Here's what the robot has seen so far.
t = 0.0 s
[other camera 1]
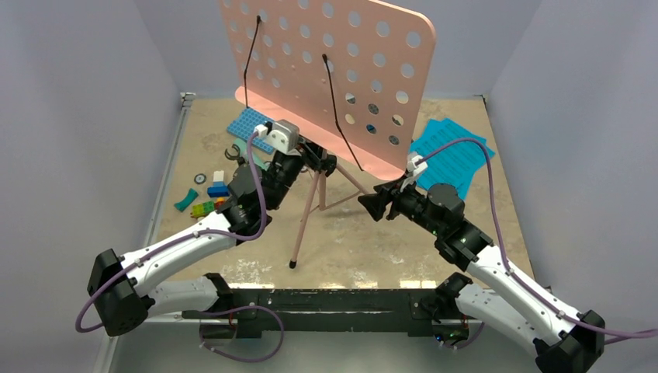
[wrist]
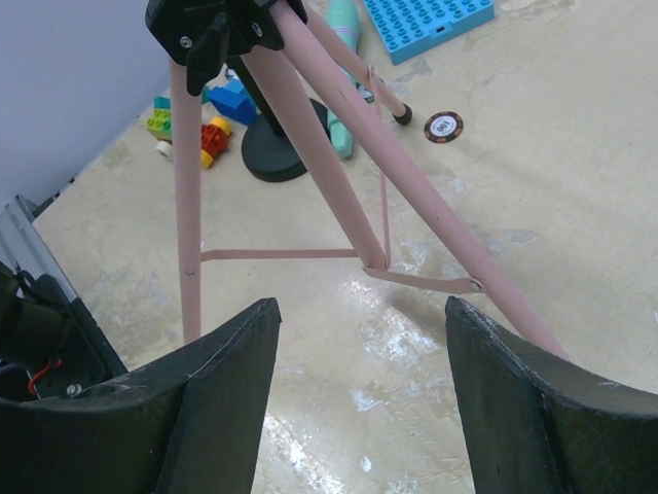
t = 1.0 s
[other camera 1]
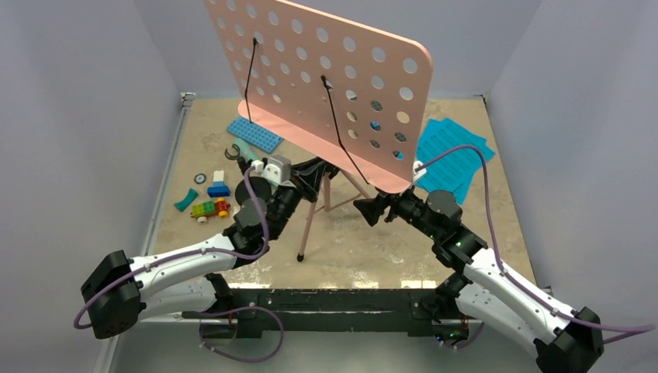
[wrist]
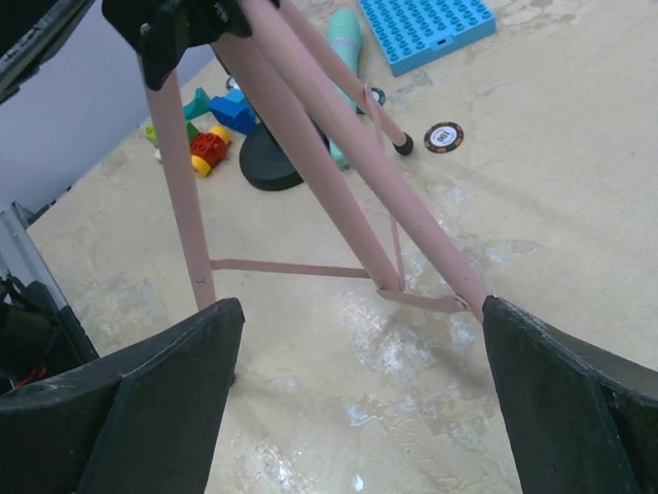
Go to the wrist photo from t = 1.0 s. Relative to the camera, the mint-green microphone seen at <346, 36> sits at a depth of 0.54 m.
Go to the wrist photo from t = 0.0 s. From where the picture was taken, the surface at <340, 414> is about 0.36 m away.
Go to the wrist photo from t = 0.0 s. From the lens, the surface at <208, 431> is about 0.09 m away.
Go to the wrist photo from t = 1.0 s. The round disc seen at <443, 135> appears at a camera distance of 0.44 m.
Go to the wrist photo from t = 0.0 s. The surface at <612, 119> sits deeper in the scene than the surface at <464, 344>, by 0.26 m.
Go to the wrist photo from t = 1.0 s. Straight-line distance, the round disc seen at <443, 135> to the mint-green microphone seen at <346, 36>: 0.19 m.
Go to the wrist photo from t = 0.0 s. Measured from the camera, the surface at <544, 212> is 0.37 m away.
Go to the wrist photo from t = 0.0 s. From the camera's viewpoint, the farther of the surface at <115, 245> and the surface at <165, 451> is the surface at <115, 245>.
